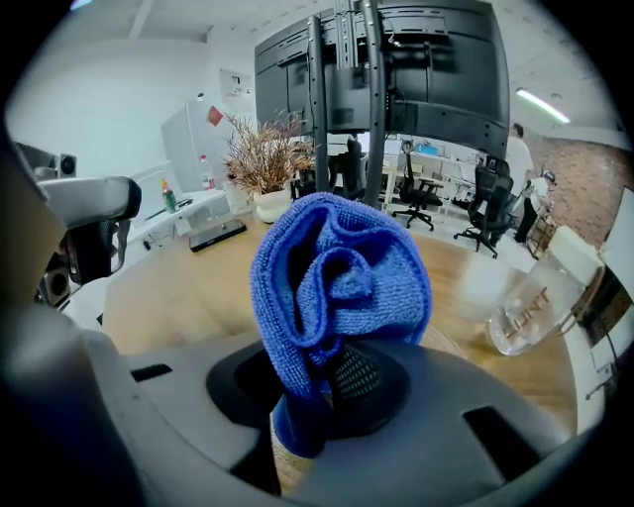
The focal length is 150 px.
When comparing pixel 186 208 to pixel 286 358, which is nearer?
pixel 286 358

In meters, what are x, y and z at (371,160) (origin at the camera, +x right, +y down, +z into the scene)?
(0.184, -0.291, 0.417)

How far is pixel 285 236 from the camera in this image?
0.228 ft

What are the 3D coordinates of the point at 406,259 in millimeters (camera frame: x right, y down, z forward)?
(50, 4, 73)

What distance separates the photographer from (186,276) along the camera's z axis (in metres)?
0.235

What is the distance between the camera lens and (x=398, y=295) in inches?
2.77

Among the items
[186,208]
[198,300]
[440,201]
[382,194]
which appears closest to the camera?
[198,300]

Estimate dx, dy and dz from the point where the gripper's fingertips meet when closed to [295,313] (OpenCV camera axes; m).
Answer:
(-0.002, -0.022, -0.035)

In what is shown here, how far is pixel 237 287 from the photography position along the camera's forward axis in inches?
8.45

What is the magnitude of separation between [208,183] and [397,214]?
249.7 cm

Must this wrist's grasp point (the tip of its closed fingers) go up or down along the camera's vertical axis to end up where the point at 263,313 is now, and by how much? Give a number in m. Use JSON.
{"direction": "up", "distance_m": 0.025}

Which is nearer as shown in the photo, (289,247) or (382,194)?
(289,247)

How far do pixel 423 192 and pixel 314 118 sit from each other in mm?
1880

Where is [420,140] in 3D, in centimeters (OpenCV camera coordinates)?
(184.1, -193.9, 190.0)

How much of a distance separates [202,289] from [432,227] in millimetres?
2509

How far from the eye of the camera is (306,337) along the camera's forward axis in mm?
67

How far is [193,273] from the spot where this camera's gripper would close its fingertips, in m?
0.263

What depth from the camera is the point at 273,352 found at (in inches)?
2.44

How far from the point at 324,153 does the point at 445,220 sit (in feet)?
8.772

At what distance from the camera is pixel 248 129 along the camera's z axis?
26.1cm

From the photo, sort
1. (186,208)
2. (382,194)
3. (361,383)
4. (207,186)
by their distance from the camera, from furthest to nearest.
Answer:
(382,194) → (207,186) → (186,208) → (361,383)

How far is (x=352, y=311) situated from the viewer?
7.5 centimetres

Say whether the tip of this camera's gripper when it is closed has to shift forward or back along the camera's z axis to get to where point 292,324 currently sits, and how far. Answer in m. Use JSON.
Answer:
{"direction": "back", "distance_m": 0.040}

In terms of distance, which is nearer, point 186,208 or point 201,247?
point 201,247

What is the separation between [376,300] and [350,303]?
14mm

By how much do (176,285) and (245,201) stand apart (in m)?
0.328

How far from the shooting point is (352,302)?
0.075 meters
